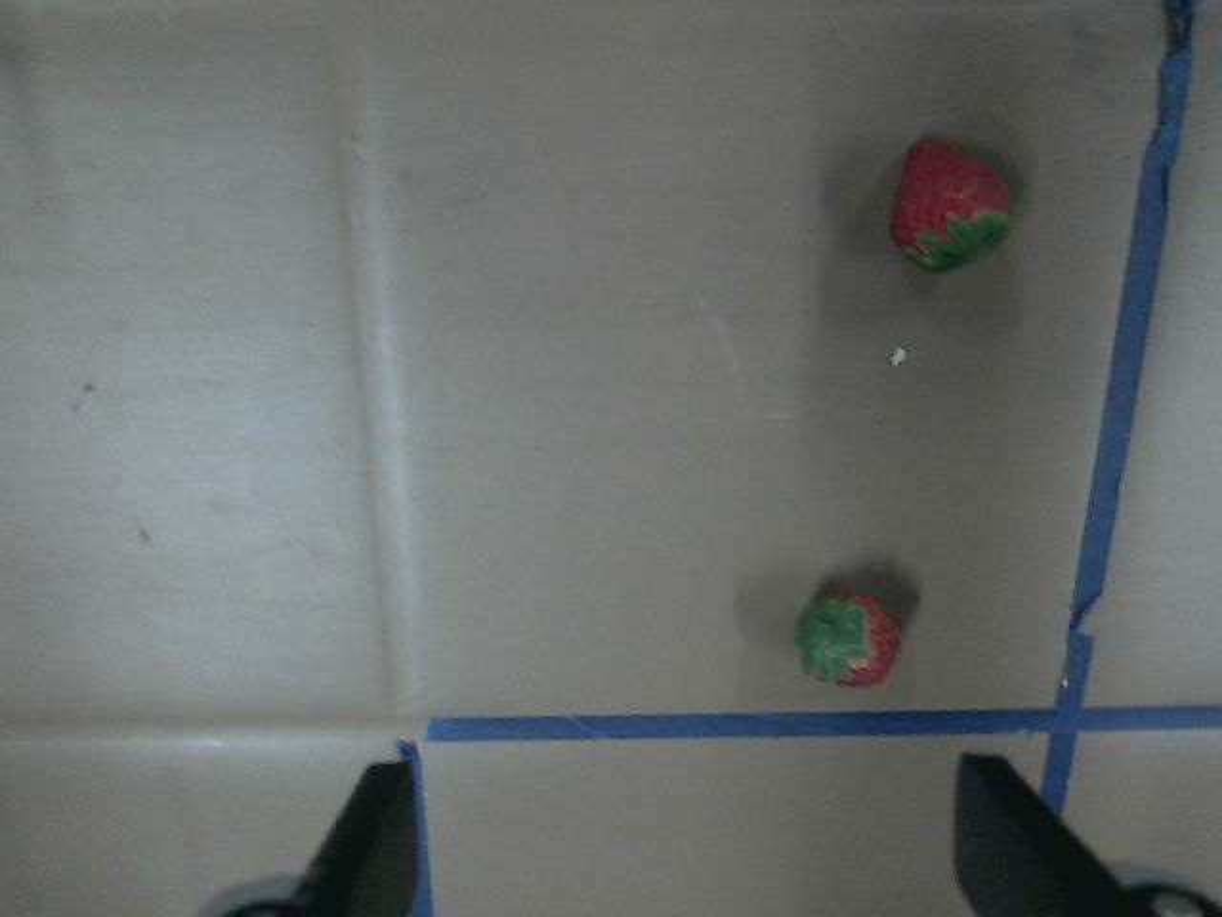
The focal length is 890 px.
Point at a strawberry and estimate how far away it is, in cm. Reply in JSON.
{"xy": [951, 205], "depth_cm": 23.7}
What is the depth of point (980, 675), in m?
0.316
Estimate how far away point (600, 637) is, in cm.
31.1
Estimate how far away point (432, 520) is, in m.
0.297
